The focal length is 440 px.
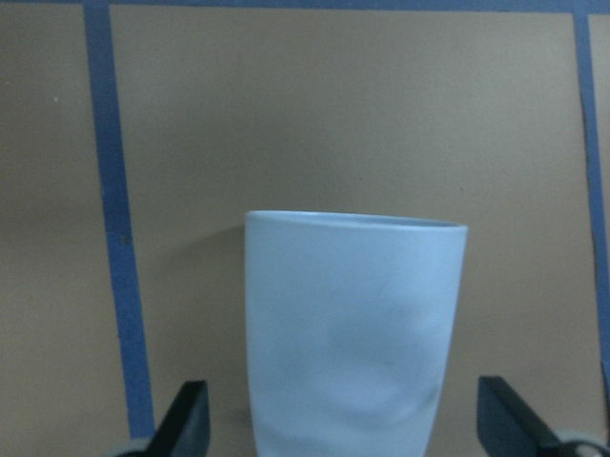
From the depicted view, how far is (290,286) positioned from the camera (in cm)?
17.3

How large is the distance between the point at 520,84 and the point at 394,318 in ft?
0.420

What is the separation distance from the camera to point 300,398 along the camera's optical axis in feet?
0.574

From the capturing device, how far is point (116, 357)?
17.2 centimetres

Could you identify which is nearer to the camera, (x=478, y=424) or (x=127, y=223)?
(x=478, y=424)

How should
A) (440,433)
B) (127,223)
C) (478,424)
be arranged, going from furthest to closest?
(440,433), (127,223), (478,424)

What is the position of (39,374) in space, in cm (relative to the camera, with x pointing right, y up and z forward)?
(-10.3, -5.7, 16.6)

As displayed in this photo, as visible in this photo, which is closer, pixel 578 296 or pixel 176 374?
pixel 176 374

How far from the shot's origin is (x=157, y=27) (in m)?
0.175

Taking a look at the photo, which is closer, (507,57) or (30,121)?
(30,121)

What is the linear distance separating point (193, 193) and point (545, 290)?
0.171 m

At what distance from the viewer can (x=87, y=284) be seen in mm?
169

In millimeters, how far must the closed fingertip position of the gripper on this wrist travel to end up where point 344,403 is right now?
19

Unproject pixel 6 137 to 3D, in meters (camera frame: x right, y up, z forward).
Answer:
(-0.114, 0.033, 0.163)

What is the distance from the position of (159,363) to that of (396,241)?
0.106 m

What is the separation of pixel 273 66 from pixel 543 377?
0.631 ft

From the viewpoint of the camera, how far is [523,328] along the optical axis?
0.210 meters

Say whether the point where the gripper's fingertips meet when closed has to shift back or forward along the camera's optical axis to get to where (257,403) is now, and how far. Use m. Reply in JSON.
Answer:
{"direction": "forward", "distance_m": 0.022}

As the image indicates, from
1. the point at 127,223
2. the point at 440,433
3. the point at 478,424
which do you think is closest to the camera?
the point at 478,424

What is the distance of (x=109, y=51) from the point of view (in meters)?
0.173

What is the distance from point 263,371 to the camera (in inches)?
7.04

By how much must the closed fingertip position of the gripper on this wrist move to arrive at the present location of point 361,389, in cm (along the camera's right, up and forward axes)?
(1.0, -0.6, 1.8)

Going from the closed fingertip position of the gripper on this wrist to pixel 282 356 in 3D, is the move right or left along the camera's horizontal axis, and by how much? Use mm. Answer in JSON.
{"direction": "left", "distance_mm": 22}

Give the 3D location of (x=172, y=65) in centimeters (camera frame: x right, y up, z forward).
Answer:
(-5.5, 6.4, 17.6)

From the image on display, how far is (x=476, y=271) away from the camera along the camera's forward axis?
20.5cm

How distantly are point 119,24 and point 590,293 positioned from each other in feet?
0.816

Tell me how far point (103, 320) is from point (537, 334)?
19.5 centimetres
